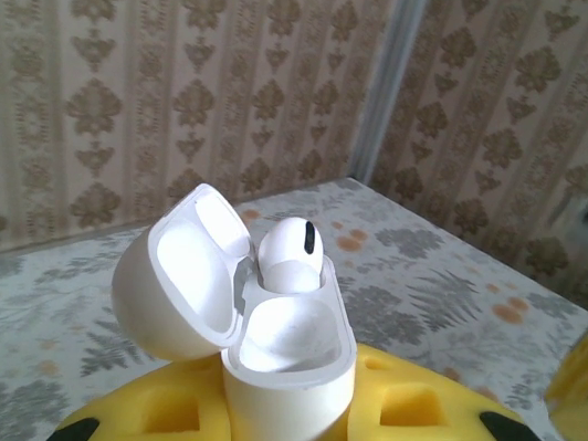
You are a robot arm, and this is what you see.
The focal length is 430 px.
<question>Estimate the distance from the camera to the white charging case located at [287, 387].</question>
<answer>2.3 in.</answer>
<question>Which sits further from the lens, the surface at [363, 191] or the surface at [125, 168]?</question>
<answer>The surface at [363, 191].</answer>
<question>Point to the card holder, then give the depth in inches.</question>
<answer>No card holder visible.</answer>
<question>From the camera's point of view, which is nearer: the surface at [90, 416] or the surface at [284, 94]?</question>
<answer>The surface at [90, 416].</answer>
